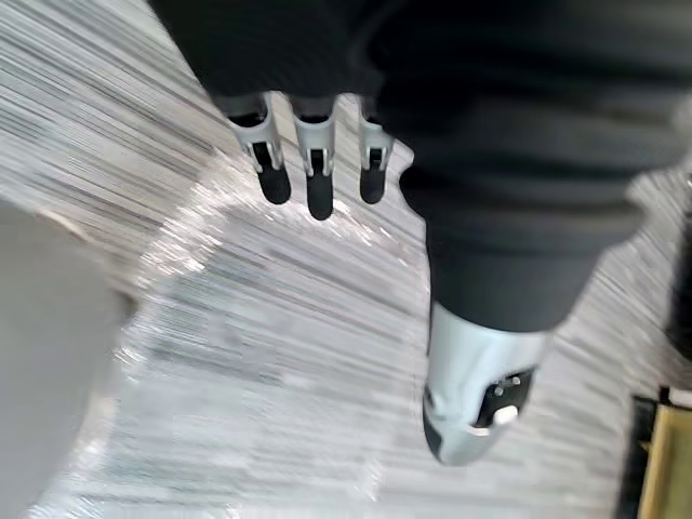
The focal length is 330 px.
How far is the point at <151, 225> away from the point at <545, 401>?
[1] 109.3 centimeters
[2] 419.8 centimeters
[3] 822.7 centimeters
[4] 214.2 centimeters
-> 1
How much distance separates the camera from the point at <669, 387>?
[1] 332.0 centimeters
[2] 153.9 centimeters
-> 2
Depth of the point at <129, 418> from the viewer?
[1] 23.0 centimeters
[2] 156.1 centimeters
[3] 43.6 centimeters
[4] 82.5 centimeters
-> 3
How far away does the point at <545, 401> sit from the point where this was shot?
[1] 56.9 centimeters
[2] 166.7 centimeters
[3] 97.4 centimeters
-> 3
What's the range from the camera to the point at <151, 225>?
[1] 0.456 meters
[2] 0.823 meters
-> 1
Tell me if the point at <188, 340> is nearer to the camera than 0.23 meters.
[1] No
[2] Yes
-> 1
